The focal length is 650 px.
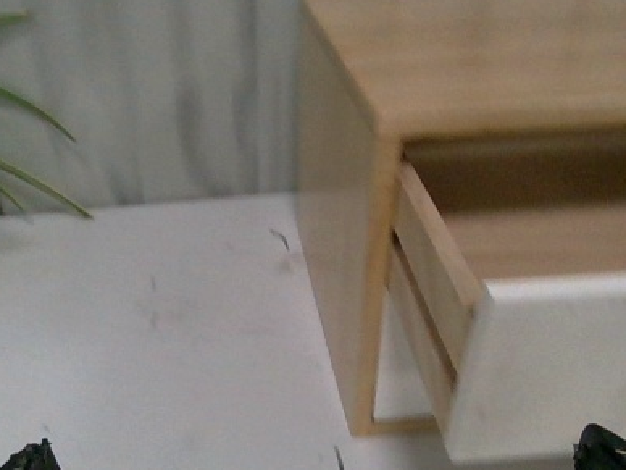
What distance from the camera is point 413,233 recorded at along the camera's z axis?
288 millimetres

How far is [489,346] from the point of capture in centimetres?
21.1

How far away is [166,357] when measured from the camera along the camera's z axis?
449mm

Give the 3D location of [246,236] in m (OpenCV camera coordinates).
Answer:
(-0.062, 0.002, 0.590)

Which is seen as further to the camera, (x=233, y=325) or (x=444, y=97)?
(x=233, y=325)

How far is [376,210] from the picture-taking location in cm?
31.2

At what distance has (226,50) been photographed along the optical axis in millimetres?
575

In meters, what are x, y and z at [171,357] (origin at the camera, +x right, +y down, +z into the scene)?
(-0.101, 0.088, 0.449)

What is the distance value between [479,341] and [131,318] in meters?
0.34

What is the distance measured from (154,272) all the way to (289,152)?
18.4cm

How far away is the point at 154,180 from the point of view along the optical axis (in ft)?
2.05

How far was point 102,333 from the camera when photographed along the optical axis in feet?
1.54

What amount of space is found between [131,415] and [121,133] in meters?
0.29

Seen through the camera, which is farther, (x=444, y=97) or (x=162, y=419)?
(x=162, y=419)

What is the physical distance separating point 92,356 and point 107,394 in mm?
44

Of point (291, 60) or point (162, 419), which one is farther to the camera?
point (291, 60)

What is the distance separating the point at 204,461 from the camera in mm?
370

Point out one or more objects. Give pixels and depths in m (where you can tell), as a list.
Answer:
- wooden cabinet [499, 46]
- drawer [596, 360]: 0.219 m
- pale curtain [162, 31]: 0.556 m
